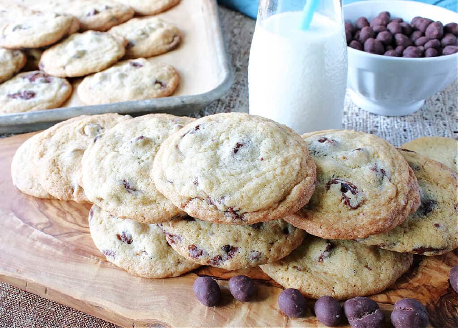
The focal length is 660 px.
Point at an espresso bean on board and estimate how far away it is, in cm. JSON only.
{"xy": [207, 291], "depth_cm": 28.2}
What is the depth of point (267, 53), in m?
0.339
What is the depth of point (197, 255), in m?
0.284
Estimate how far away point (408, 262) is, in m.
0.294
